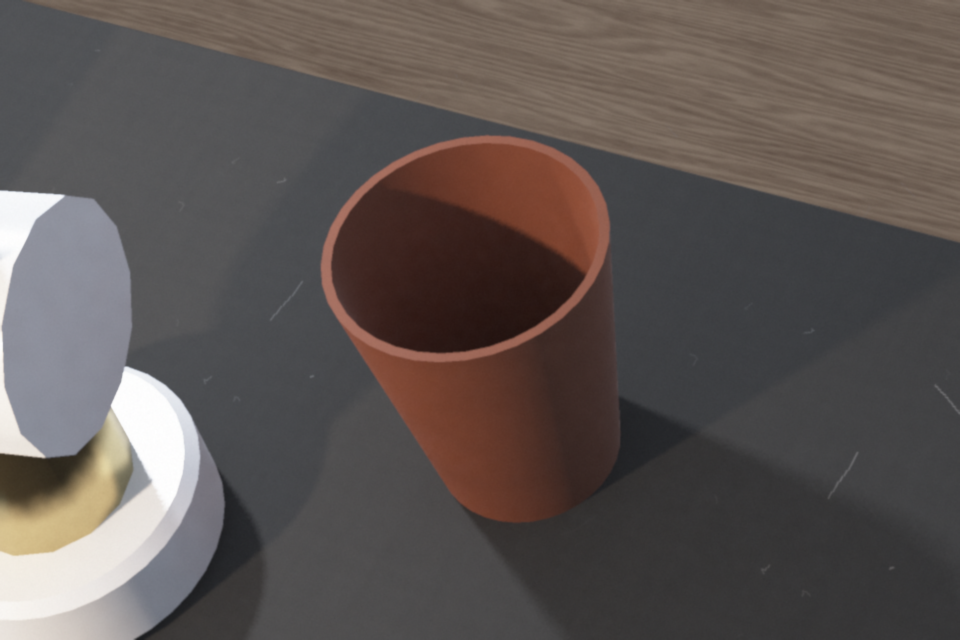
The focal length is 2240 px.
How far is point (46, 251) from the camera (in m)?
0.624
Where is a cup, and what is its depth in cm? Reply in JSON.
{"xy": [483, 283], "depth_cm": 71.7}
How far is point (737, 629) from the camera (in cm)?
67.2
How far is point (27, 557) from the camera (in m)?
0.699
